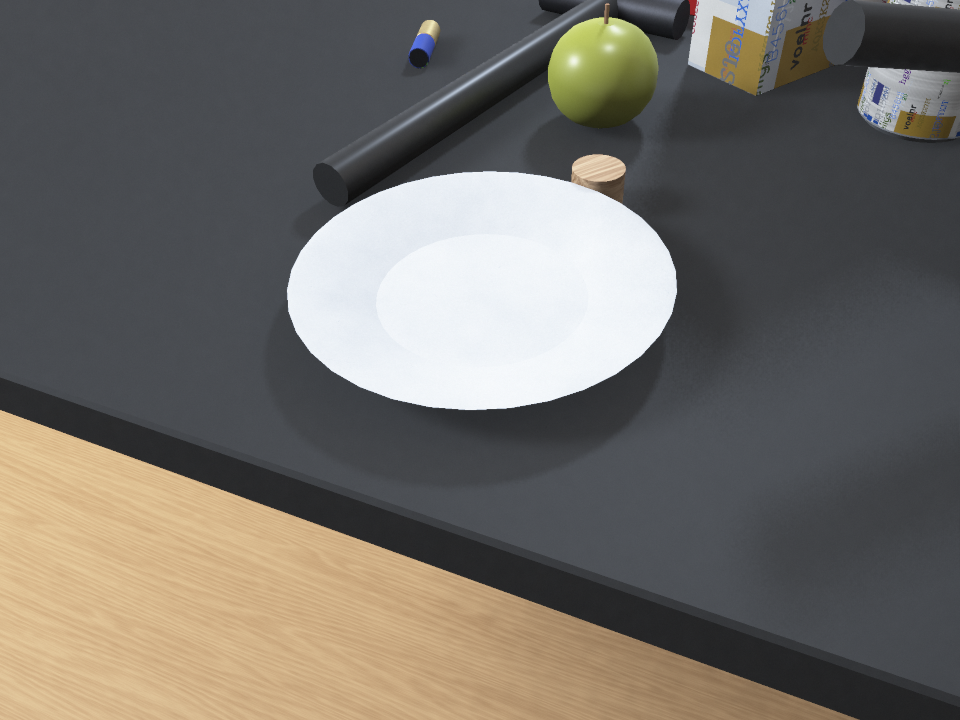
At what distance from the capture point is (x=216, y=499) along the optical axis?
1208 mm

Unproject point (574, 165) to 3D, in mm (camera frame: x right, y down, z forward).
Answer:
(48, -99, 417)

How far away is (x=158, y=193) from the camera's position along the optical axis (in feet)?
1.48

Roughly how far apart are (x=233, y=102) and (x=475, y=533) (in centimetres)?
37.2

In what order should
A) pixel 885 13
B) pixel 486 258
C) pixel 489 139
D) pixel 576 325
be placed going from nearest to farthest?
pixel 885 13 < pixel 576 325 < pixel 486 258 < pixel 489 139

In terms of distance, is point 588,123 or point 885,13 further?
point 588,123

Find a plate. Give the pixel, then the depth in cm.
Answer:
[482, 290], 37.3 cm

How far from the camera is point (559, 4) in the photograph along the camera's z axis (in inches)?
23.93

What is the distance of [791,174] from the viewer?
17.48 inches

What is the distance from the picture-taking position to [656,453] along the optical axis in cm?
30.4

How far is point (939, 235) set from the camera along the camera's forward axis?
15.69 inches

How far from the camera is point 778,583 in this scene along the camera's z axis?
263mm

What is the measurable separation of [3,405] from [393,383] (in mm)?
188

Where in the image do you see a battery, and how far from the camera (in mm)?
(424, 44), 556 mm

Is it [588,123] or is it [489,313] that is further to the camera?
[588,123]

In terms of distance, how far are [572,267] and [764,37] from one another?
0.728 feet

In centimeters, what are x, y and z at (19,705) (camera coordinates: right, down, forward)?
(-55.5, 41.6, 99.0)

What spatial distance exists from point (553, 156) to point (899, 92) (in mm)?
192

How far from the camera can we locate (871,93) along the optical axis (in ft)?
1.54
